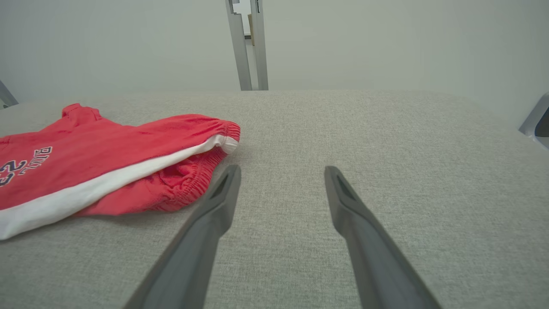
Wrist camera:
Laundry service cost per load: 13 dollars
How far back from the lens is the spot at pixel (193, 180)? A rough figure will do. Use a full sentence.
Seen from the camera, the spot at pixel (193, 180) lies at a depth of 18 cm.

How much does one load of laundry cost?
13 dollars

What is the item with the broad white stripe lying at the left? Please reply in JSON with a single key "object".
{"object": "red garment"}

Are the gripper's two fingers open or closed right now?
Open

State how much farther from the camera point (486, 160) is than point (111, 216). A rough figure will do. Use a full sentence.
Subtracting the depth of point (111, 216) from that of point (486, 160) gives 4 cm.

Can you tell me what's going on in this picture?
Two dark gripper fingers reach over a grey surface, with a crumpled red and white garment lying on the left and a pale wall behind.

